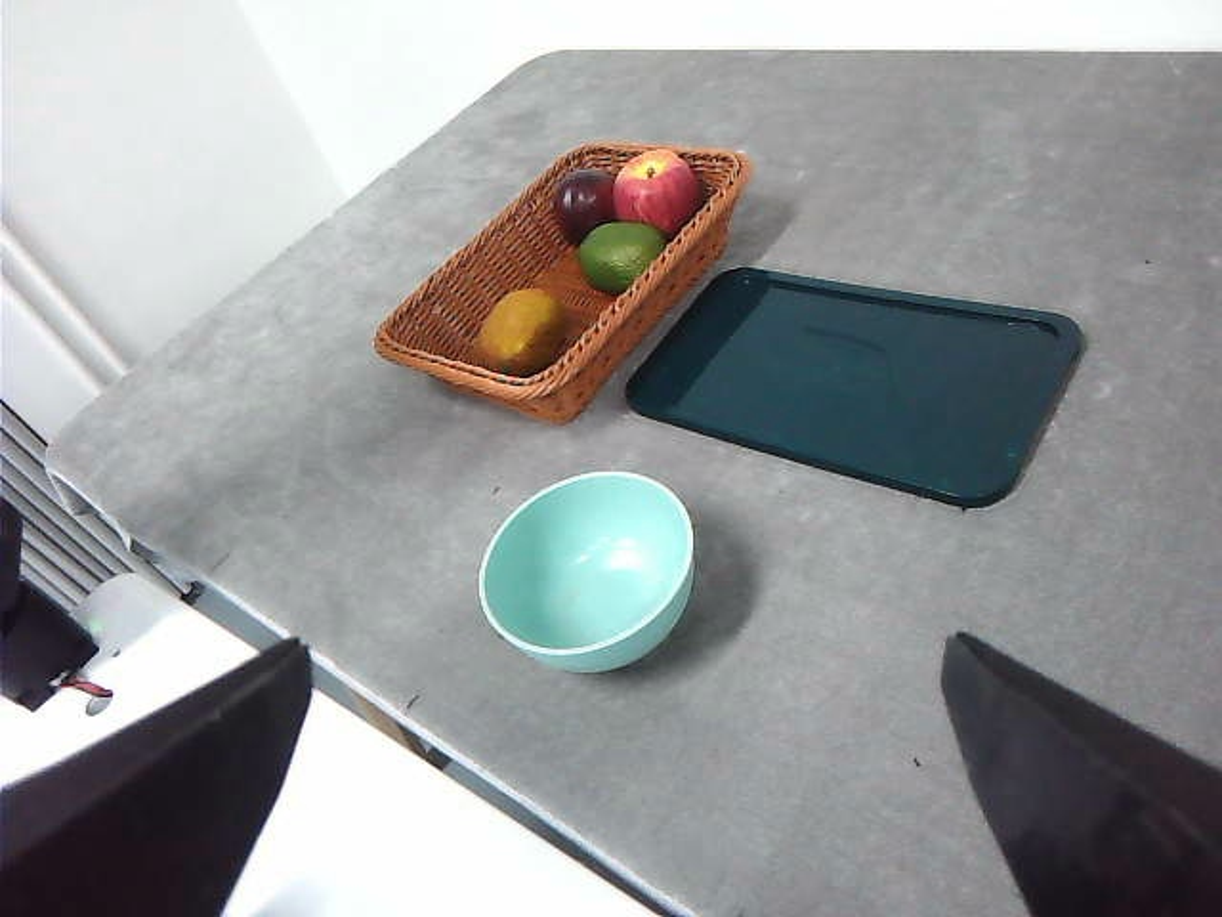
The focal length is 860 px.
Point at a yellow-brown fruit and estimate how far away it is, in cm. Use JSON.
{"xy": [518, 327], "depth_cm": 62.4}
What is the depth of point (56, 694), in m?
0.569
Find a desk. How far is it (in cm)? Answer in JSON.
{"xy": [917, 631], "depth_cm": 43.7}
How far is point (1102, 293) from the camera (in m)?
0.559
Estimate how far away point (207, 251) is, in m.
1.548
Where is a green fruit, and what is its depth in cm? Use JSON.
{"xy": [619, 255], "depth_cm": 65.0}
